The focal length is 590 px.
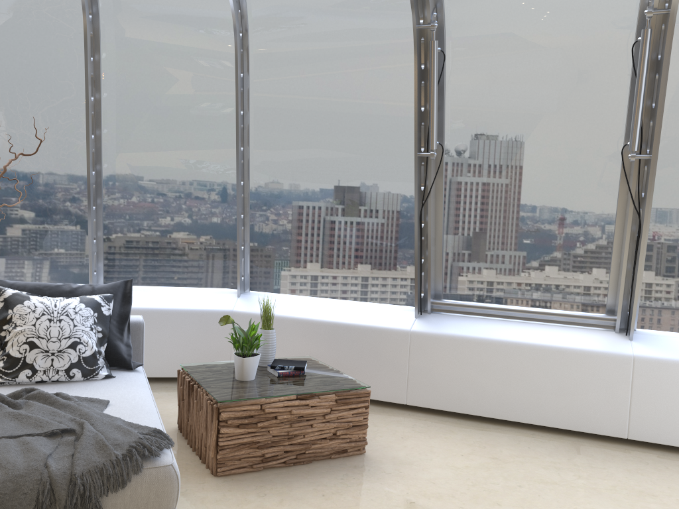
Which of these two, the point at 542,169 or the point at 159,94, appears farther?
the point at 159,94

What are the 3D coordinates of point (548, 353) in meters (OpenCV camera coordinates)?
(1.47, 0.70, 4.16)

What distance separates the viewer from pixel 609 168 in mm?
4155

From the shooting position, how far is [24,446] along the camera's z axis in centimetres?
226

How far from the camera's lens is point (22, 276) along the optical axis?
5.10 metres

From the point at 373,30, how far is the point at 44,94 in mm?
2625

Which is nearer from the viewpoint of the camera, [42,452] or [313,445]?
[42,452]

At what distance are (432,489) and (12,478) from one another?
6.71ft

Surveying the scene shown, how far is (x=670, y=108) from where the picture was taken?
154 inches

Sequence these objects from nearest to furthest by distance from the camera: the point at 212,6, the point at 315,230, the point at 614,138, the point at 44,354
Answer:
the point at 44,354 < the point at 614,138 < the point at 212,6 < the point at 315,230

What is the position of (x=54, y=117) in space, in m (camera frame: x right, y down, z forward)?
(-2.28, -1.10, 4.71)

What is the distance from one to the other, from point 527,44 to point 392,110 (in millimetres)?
1062

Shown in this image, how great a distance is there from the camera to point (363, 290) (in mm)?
5115

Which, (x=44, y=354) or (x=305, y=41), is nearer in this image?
(x=44, y=354)

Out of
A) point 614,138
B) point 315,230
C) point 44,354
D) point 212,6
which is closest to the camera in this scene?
point 44,354

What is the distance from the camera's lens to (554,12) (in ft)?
12.9

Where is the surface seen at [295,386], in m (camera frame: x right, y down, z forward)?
(-0.26, 0.79, 3.51)

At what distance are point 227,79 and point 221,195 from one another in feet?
3.23

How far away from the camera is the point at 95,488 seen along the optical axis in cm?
217

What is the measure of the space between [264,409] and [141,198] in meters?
2.59

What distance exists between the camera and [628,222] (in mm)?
4010

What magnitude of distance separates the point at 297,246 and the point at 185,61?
1783 mm

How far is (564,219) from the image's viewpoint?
4368 mm
